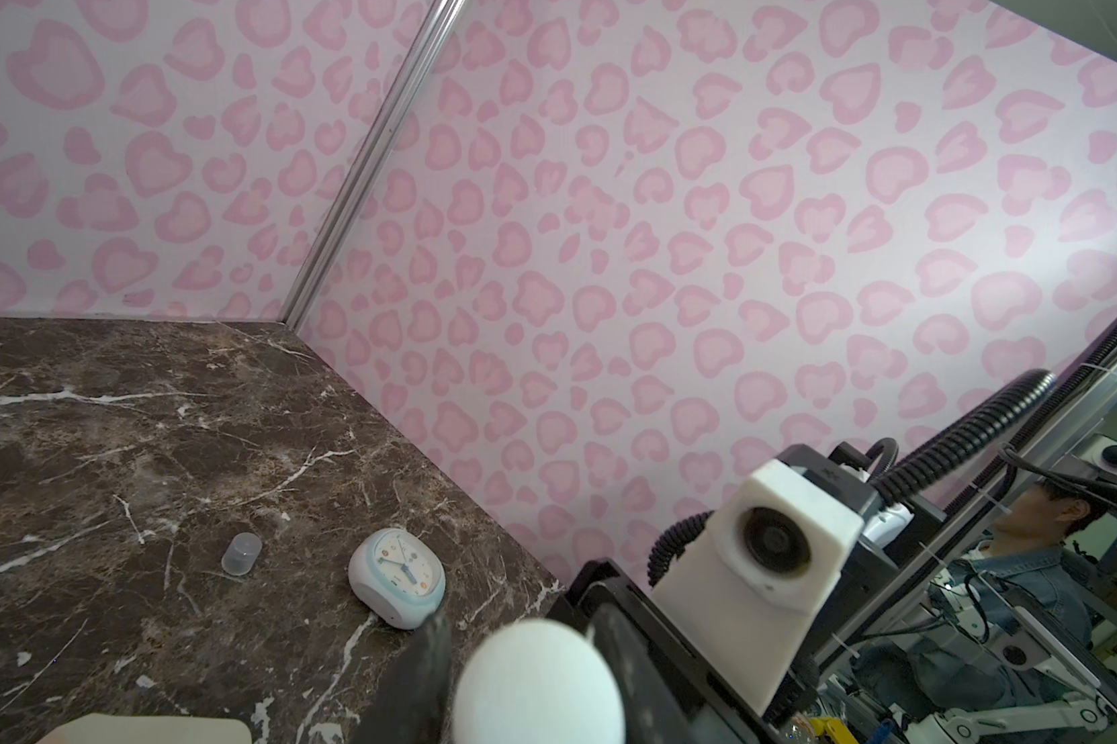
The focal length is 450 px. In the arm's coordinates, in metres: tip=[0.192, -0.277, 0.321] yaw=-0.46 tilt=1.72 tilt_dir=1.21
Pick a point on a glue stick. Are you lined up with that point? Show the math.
Glue stick: pixel (538, 702)
Spot straight below the gripper: below the picture
Error right in the picture ≈ -0.006 m
Error up in the picture ≈ -0.026 m, after correcting for the viewing angle (in raw pixels, the point is above the landing spot)
Picture right, in the arm's axes = (cos(yaw), sin(yaw)) = (cos(-0.46), sin(-0.46)) = (0.896, -0.444)
Picture up, in the arm's axes = (-sin(yaw), cos(yaw)) = (0.444, 0.896)
Move = error right × picture right + error up × picture up = -0.006 × (0.896, -0.444) + (-0.026) × (0.444, 0.896) = (-0.017, -0.021) m
New position = tip + move = (0.192, -0.277) + (-0.017, -0.021) = (0.175, -0.298) m
Length of the move = √((-0.017)² + (-0.021)²) = 0.027 m
Lined up (within 0.02 m)? 0.027 ≥ 0.02, so no
